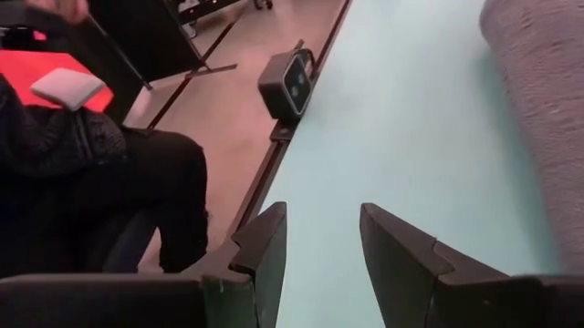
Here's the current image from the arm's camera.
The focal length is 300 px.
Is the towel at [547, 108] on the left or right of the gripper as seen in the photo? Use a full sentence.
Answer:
To center on the towel at [547, 108], the arm must translate right.
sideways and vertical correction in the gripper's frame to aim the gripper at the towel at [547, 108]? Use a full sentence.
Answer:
In the tool frame, pointing the fingers straight at the towel at [547, 108] calls for a shift of 14.2 cm right and 2.6 cm up.
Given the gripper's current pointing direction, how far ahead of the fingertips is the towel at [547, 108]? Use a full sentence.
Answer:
The along-axis distance from the fingertips to the towel at [547, 108] works out to 8.1 cm.
